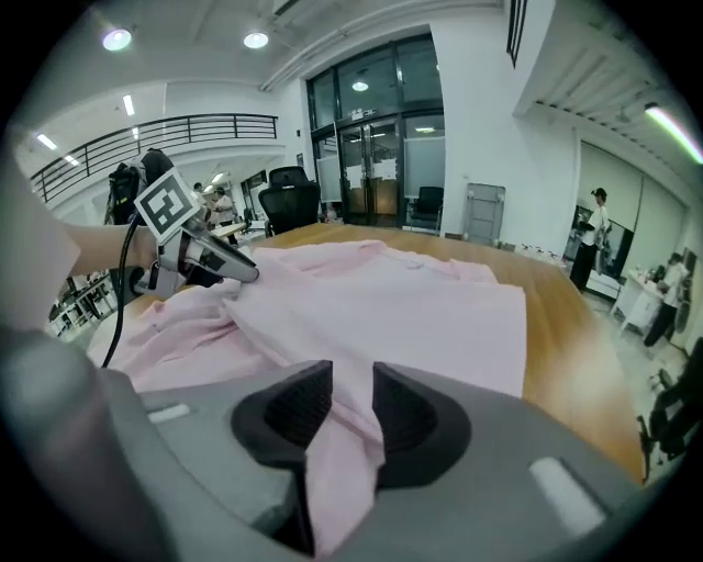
Operator: What's the additional depth of pixel 367,263 compared with the shirt @ 385,295 (centimetres)?
Robot: 11.0 centimetres
Operator: In terms of distance to the camera, which is greater: pixel 261,179 or pixel 361,203?
Robot: pixel 261,179
Operator: How far is it from pixel 367,263 over to the shirt @ 385,295 (centimetres)?
Robot: 12.6 centimetres
Operator: Of pixel 494,328 and pixel 487,255, is the latter farther from the camera?
Robot: yep
Operator: Estimate how far from the lens pixel 293,231 is. Give it in centimetres.
Robot: 71.5 centimetres
Operator: Between pixel 293,231 and pixel 361,203, what's the distance (centimetres)?
Robot: 380.7 centimetres
Operator: Find the distance between pixel 291,172 and the camera. Give it in centimetres.
Robot: 113.3 centimetres
